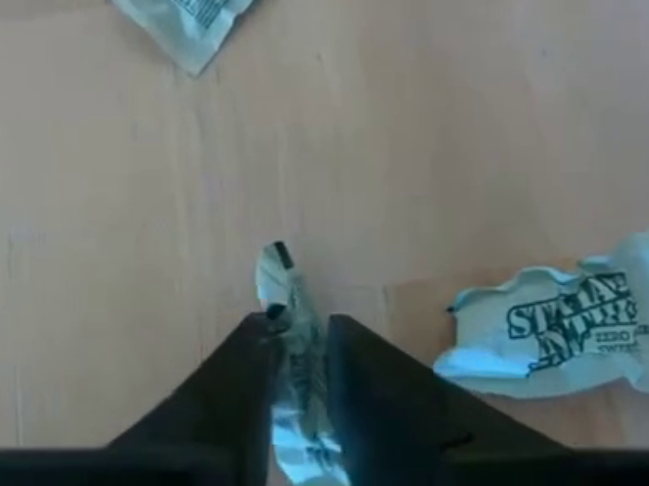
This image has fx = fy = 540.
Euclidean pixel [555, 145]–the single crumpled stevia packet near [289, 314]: 0.073 m
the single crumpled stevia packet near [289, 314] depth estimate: 0.108 m
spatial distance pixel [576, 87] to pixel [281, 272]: 0.083 m
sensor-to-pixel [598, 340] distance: 0.112 m
